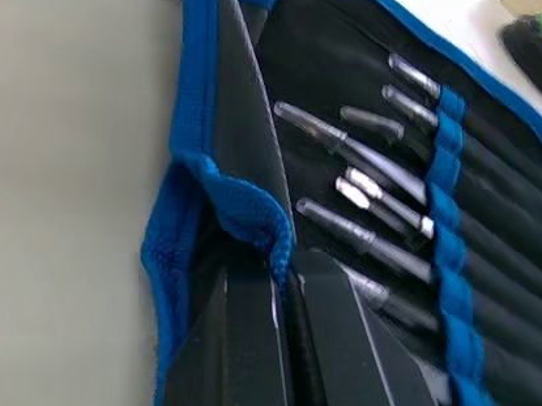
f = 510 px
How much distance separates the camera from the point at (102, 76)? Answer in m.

0.145 metres.

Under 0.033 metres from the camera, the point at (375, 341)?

No.

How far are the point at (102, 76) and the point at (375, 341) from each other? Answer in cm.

11.3 centimetres.

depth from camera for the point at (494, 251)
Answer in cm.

19.6 centimetres.

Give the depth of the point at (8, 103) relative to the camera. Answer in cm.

12.1 centimetres.

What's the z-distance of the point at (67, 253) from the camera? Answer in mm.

105 millimetres.

